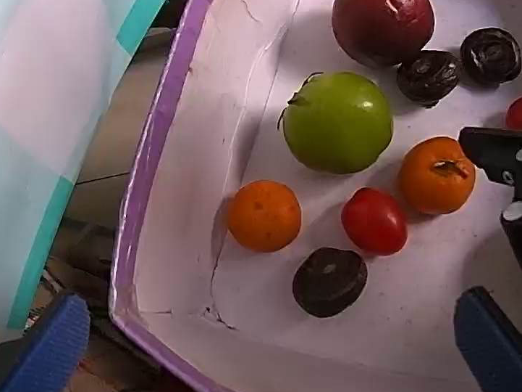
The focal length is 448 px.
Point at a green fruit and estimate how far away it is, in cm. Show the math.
Position in the image: (337, 122)
Endpoints: (304, 165), (371, 82)
Apparent size = √((371 - 304)² + (165 - 82)²) = 107 px
Actual size ≈ 5.9 cm
Distance from the camera = focal length × actual size / apparent size = 448 × 5.9 / 107 = 24.7 cm
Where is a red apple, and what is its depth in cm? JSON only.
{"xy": [381, 13], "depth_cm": 24.4}
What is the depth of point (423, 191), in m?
0.23
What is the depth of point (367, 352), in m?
0.24
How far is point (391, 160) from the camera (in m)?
0.27
